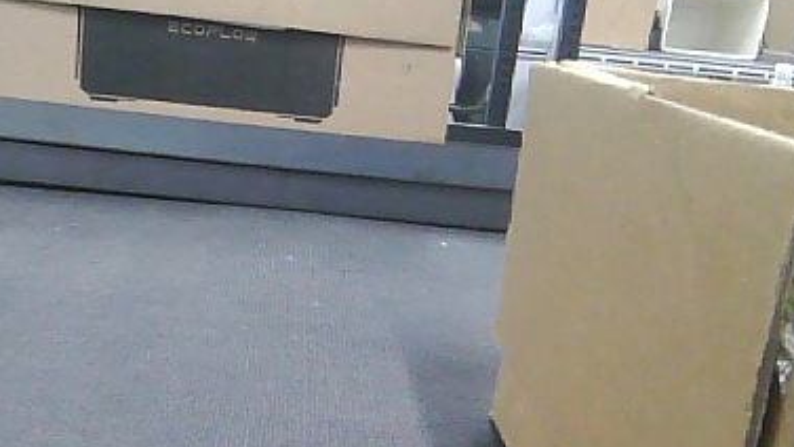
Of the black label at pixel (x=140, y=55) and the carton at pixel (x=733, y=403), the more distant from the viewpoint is the black label.
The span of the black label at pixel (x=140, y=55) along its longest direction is 23.1 centimeters.
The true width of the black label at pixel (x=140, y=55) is 7.1 centimeters.
